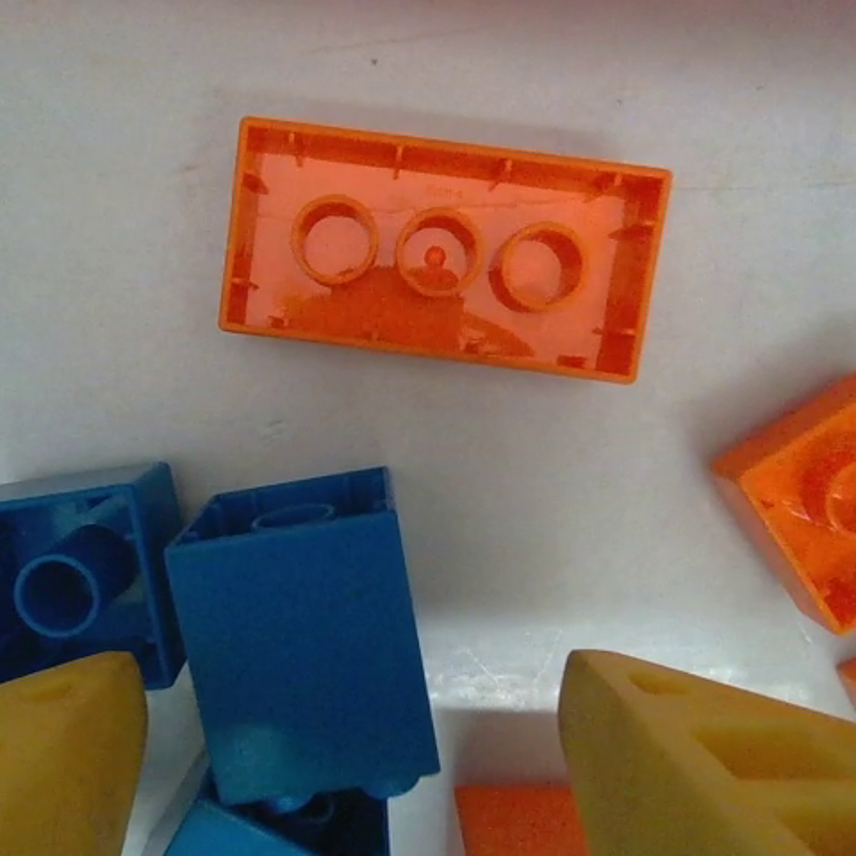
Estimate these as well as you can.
Query: If you guide a person facing the camera toward the blue lego near (286, 571) by clock directions, with 12 straight ahead, is it closer to 3 o'clock or 9 o'clock?
Options: 3 o'clock | 9 o'clock
Result: 3 o'clock
Query: Suppose the planner flips the frame vertically. Which side, left or right, holds the blue lego near (286, 571)?
Options: right | left
Result: left
